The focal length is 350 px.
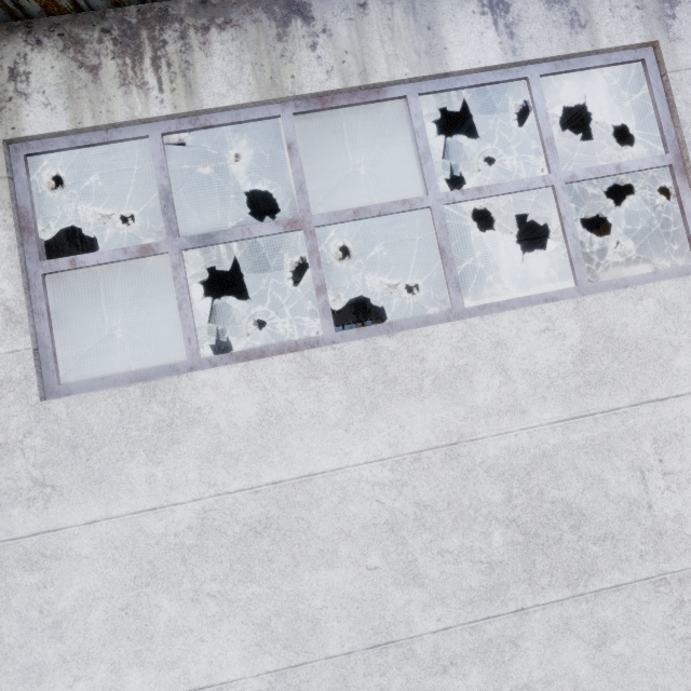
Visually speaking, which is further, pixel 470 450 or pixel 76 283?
pixel 76 283

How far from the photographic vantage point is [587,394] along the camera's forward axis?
2812 mm

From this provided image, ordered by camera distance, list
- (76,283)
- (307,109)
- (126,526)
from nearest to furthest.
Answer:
(126,526) < (307,109) < (76,283)

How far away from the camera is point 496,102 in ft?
17.0

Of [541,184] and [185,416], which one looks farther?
[541,184]

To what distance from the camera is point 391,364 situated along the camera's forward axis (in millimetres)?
2758

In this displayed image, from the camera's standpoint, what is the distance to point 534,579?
270 centimetres

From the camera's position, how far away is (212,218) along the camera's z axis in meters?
7.68

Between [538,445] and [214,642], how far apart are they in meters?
2.89

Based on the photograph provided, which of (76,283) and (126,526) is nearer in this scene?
(126,526)

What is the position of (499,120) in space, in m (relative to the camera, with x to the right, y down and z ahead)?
(2.59, -3.79, 5.82)

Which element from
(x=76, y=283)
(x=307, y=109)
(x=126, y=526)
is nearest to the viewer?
(x=126, y=526)

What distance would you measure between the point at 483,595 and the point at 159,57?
502 cm

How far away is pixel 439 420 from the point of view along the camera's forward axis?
2.75 metres

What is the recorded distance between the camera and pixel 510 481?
2.74m

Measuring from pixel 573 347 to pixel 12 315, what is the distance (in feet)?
14.6

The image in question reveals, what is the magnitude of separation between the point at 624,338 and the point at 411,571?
2552 millimetres

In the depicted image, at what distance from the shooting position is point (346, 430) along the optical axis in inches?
107

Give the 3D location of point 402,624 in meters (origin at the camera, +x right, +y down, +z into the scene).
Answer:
(0.43, 2.12, 2.63)

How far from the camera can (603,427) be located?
110 inches

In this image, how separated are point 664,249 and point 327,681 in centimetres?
1636

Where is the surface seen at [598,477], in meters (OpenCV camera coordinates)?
(2.03, 1.06, 2.77)

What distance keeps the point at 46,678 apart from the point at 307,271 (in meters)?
12.2
